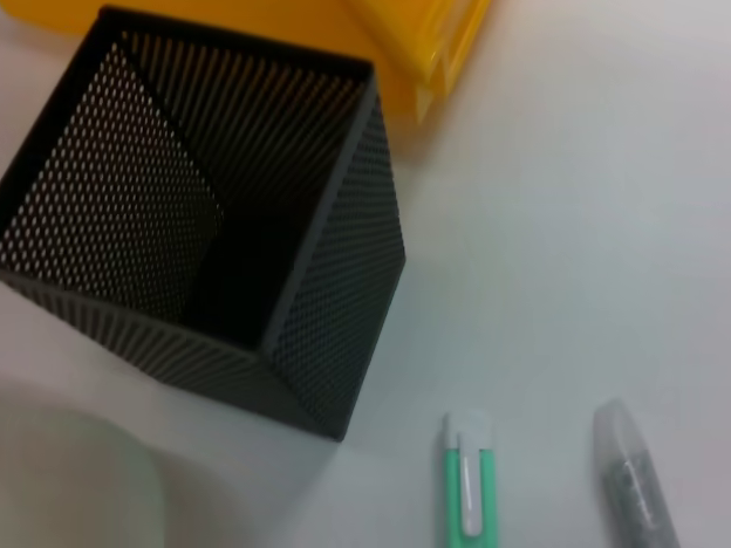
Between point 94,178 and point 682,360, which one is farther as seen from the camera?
point 682,360

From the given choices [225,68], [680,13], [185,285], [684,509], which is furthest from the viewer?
[680,13]

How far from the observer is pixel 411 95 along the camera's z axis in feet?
0.759

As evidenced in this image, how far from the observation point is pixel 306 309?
0.159 meters

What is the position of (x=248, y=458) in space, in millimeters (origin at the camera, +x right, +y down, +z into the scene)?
(-39, 61, 237)

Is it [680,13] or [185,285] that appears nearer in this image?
[185,285]

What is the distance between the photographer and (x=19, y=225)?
0.554 ft

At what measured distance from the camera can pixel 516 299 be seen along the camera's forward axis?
24.9 centimetres

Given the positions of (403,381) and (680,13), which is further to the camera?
(680,13)

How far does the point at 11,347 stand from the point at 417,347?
0.149 metres

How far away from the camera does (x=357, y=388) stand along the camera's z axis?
238 mm

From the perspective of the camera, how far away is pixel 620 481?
0.703 feet

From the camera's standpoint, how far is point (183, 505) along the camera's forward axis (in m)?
0.234

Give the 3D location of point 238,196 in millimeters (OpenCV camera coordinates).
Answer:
(-45, -28, 254)

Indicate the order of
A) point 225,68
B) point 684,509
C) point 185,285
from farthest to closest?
point 185,285 > point 684,509 > point 225,68

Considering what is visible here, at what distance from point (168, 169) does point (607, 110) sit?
164mm

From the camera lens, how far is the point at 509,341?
0.799 feet

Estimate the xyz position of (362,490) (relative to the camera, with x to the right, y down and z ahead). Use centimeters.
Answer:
(-0.1, 6.9, 23.0)

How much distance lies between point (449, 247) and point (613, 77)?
9.5cm

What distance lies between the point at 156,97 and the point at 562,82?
0.521 ft

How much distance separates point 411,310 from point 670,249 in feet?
0.300

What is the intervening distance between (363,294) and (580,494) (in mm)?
92

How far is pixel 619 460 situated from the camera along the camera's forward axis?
21.7 cm
